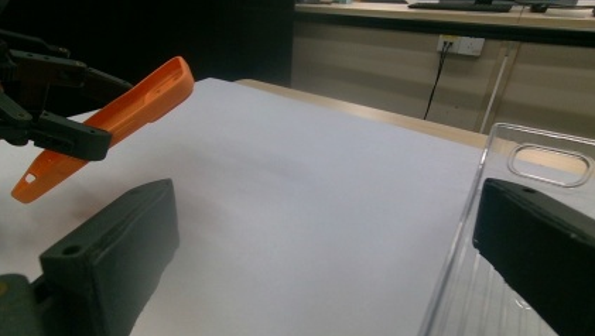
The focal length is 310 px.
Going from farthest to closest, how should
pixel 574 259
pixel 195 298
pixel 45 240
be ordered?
pixel 45 240 → pixel 195 298 → pixel 574 259

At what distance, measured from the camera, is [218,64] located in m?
1.538

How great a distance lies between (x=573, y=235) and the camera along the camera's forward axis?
0.065 meters

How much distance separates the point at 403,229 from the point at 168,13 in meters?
1.292

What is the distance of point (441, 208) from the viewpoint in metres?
0.284

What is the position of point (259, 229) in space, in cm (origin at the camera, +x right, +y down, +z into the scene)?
(-3.3, 5.3, 26.3)

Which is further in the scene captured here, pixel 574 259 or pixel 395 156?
pixel 395 156

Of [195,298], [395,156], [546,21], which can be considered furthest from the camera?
[546,21]

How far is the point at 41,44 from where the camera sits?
0.819ft

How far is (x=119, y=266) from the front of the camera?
61 mm

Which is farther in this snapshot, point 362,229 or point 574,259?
point 362,229

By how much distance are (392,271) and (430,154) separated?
19.7 cm

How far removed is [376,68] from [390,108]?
0.692 ft

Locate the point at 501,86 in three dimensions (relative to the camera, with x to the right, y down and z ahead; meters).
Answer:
(0.855, -0.342, 1.280)

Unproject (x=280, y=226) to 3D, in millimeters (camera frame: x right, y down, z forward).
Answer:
(-15, 51, 266)

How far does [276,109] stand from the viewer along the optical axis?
0.502 metres

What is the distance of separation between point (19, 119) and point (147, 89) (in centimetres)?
10.3

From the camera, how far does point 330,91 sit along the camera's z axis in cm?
173.0

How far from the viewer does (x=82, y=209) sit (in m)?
0.288

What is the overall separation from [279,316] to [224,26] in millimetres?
1529

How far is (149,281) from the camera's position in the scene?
0.241 feet

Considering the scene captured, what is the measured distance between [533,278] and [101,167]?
1.313ft

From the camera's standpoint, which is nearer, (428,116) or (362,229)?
(362,229)
